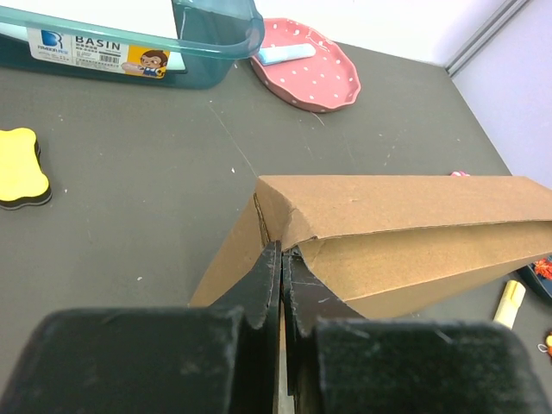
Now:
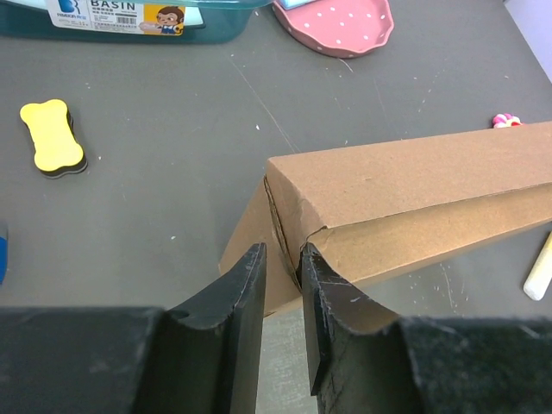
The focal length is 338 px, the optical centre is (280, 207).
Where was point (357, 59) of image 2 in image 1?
[328, 114]
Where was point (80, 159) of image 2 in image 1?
[44, 191]
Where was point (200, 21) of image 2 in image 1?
[182, 67]
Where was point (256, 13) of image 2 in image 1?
[235, 66]
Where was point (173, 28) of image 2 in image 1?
[155, 71]
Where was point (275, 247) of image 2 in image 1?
hidden
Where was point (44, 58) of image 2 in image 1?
[16, 87]
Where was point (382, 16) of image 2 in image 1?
[350, 79]
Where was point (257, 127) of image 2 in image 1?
[232, 170]
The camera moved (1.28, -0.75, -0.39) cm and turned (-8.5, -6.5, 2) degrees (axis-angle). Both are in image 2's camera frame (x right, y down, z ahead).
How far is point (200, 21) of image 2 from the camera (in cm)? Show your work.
Match in image 1: (182, 67)
Lens distortion: small
With the camera's turn undone = (182, 67) rotated by (8.5, 6.5, -2) degrees = (211, 12)
Parallax in x = 211 − 200 = 11 px
Pixels from centre = 211 − 280 = -69 px
Depth = (focal length × move right − pixels from centre × move ahead) ÷ parallax = (338 × 1.28 − (-69) × (-0.39)) ÷ 11 = (432.64 − 26.91) ÷ 11 = 405.73 ÷ 11 = 36.9 cm
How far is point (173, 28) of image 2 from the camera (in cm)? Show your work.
Match in image 1: (155, 71)
Lens distortion: small
With the camera's turn undone = (155, 71) rotated by (8.5, 6.5, -2) degrees = (184, 19)
Parallax in x = 184 − 173 = 11 px
Pixels from centre = 184 − 280 = -96 px
Depth = (focal length × move right − pixels from centre × move ahead) ÷ parallax = (338 × 1.28 − (-96) × (-0.39)) ÷ 11 = (432.64 − 37.44) ÷ 11 = 395.2 ÷ 11 = 35.9 cm
